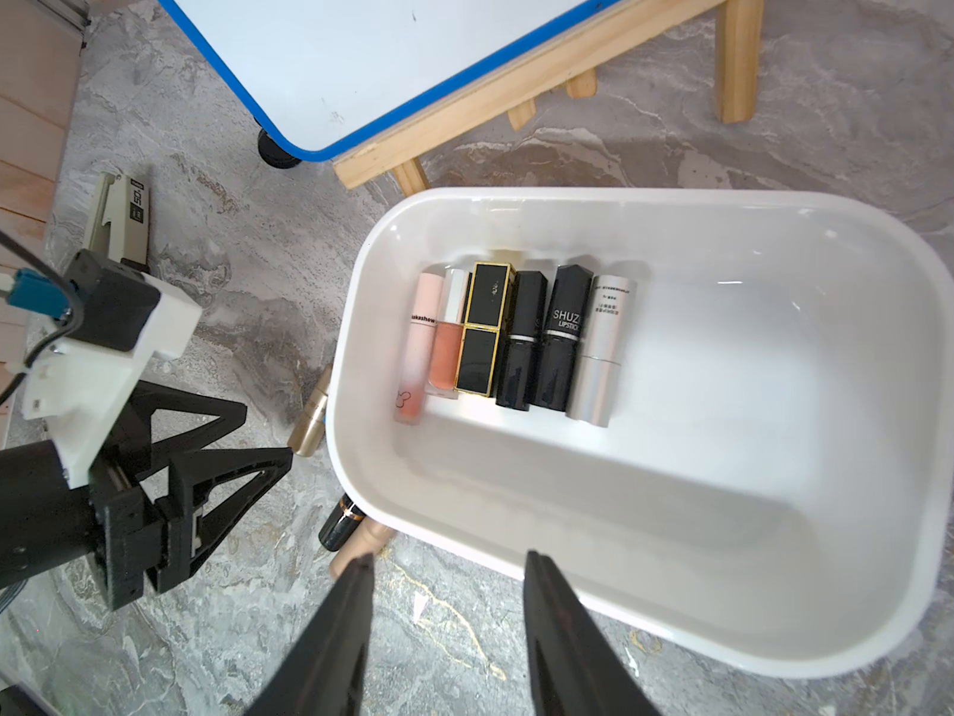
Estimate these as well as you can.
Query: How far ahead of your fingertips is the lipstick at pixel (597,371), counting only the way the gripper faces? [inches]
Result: About 4.7 in
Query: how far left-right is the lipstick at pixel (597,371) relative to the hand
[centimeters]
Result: Right by 6.9 cm
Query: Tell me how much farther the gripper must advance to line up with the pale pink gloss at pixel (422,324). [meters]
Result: About 0.176 m
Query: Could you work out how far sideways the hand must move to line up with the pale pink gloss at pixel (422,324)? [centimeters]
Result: Left by 2.6 cm
